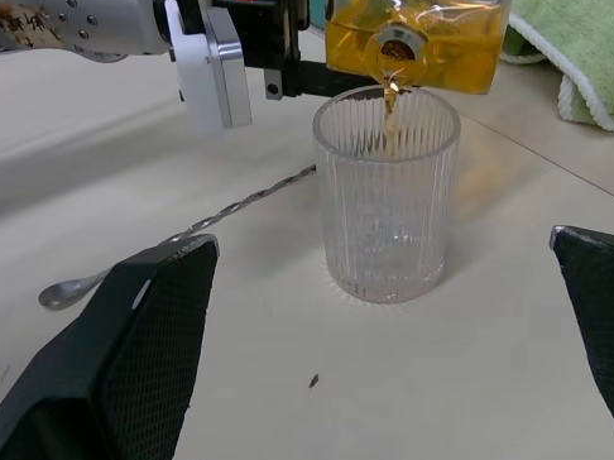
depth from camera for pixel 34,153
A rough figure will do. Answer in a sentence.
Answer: The camera's distance to pixel 34,153 comes out to 0.39 metres.
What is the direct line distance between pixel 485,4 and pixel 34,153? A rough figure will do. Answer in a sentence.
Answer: Going straight from pixel 485,4 to pixel 34,153 covers 0.34 metres.
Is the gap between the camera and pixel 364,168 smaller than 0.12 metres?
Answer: No.
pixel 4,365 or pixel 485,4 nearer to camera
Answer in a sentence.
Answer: Between pixel 4,365 and pixel 485,4, the one that comes first in depth is pixel 485,4.
